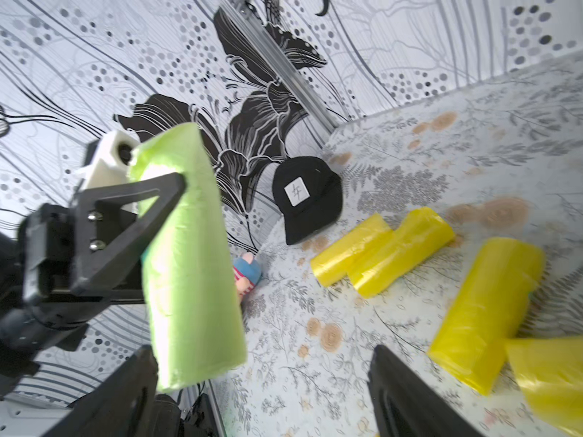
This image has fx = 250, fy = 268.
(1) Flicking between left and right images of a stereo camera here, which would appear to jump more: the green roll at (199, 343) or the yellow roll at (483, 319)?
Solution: The green roll.
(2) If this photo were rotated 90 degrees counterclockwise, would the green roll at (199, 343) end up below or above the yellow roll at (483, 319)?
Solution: Below.
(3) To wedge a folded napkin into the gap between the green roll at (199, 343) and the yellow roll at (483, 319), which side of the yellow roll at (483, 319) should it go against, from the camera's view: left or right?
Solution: Left.
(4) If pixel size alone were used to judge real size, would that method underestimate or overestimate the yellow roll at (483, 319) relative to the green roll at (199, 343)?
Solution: Underestimate.
